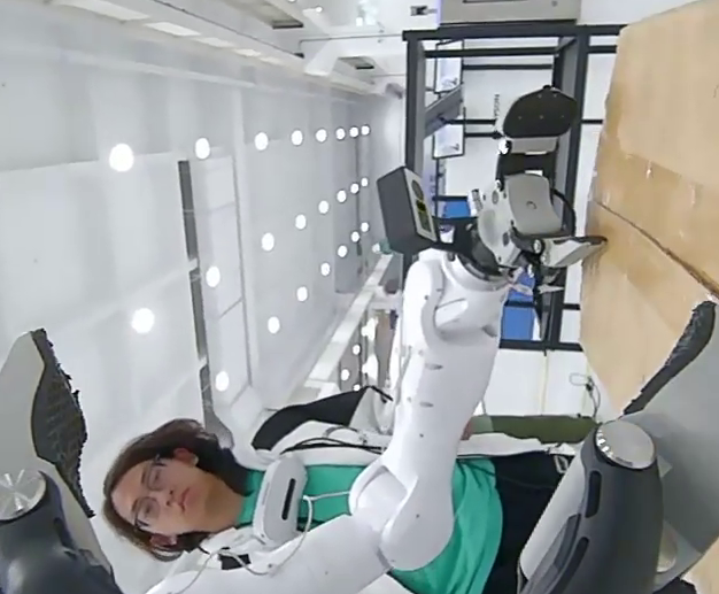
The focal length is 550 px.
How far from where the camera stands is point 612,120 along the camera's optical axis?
0.385 metres

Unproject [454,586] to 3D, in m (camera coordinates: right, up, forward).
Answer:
(0.144, -0.472, 0.896)

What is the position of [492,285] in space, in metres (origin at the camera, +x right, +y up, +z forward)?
(0.124, 0.009, 0.546)

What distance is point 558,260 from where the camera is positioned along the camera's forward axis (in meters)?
0.433

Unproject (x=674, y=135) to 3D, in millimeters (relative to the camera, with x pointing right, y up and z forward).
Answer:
(157, 81, 272)

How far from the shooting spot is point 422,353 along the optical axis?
0.604 metres

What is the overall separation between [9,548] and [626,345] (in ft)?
1.116

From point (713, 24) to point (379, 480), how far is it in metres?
0.573

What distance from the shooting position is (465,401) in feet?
2.069

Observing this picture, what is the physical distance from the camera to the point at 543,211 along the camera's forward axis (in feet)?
1.478

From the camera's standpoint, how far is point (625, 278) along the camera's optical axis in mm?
347

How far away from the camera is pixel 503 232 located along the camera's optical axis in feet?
1.543

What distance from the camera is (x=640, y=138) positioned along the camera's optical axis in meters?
0.321

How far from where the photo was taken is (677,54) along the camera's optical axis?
270mm
